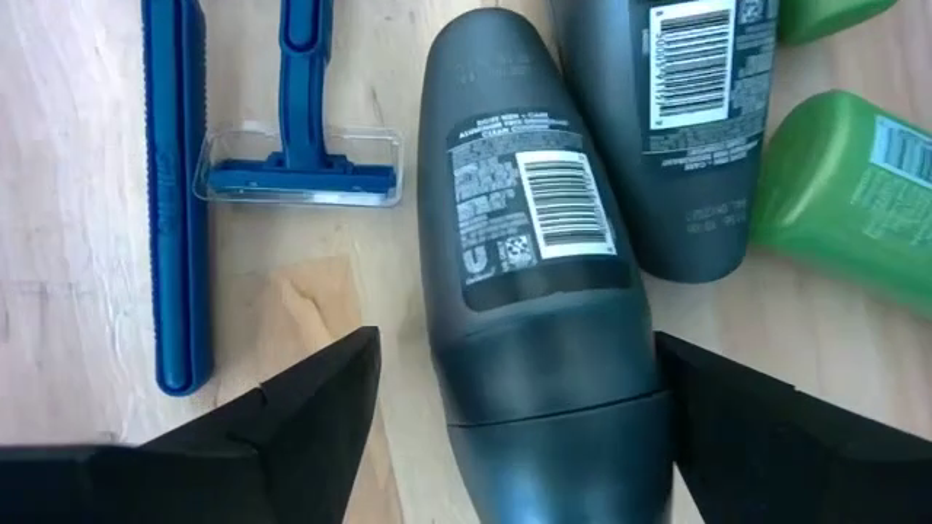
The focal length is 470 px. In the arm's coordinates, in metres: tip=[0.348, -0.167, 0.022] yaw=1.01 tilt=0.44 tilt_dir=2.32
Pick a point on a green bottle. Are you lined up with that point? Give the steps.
Green bottle: pixel (854, 189)
Where the gripper would land: (513, 349)
Gap right in the picture ≈ 0.069 m
Gap up in the picture ≈ 0.034 m
Picture right, in the arm's axes = (cos(yaw), sin(yaw)) = (cos(1.01), sin(1.01)) = (0.532, 0.847)
Picture up, in the arm's axes = (-sin(yaw), cos(yaw)) = (-0.847, 0.532)
Move = gap right × picture right + gap up × picture up = 0.069 × (0.532, 0.847) + 0.034 × (-0.847, 0.532) = (0.008, 0.077) m
New position = tip + move = (0.348, -0.167) + (0.008, 0.077) = (0.356, -0.090) m
Distance to move = √(0.008² + 0.077²) = 0.077 m
Lined up (within 0.02 m)? 0.077 ≥ 0.02, so no
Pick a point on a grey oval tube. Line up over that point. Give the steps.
Grey oval tube: pixel (539, 277)
Where the gripper would land: (513, 349)
Gap right in the picture ≈ -0.002 m
Gap up in the picture ≈ 0.015 m
Picture right, in the arm's axes = (cos(yaw), sin(yaw)) = (cos(1.01), sin(1.01)) = (0.532, 0.847)
Picture up, in the arm's axes = (-sin(yaw), cos(yaw)) = (-0.847, 0.532)
Move = gap right × picture right + gap up × picture up = -0.002 × (0.532, 0.847) + 0.015 × (-0.847, 0.532) = (-0.014, 0.006) m
New position = tip + move = (0.348, -0.167) + (-0.014, 0.006) = (0.334, -0.161) m
Distance to move = √((-0.014)² + 0.006²) = 0.015 m
Lined up before moving (within 0.02 m)? 0.015 < 0.02, so yes
